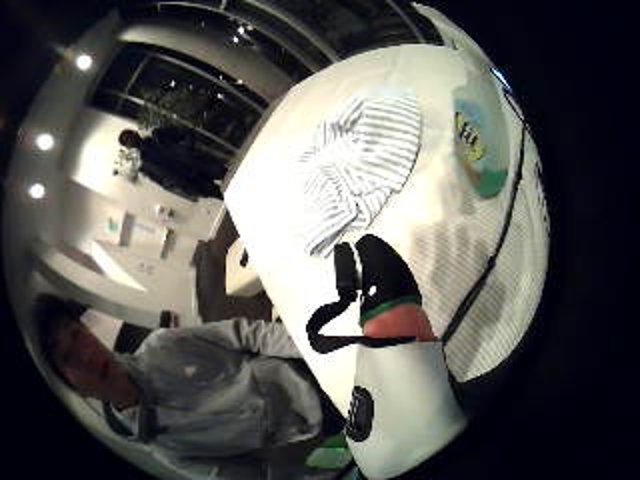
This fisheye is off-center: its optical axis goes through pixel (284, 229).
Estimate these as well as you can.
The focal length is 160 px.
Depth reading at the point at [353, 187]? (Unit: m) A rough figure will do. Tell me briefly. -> It's about 0.21 m away.
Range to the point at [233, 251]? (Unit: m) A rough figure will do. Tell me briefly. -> It's about 1.29 m away.
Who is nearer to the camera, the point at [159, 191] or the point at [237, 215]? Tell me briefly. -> The closer one is the point at [237, 215].
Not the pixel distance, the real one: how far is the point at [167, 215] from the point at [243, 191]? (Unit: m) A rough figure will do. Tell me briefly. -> Just about 2.80 m.
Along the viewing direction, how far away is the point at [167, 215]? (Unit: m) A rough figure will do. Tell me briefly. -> The depth is 2.54 m.
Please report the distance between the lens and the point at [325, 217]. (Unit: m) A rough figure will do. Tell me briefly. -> Close to 0.25 m.
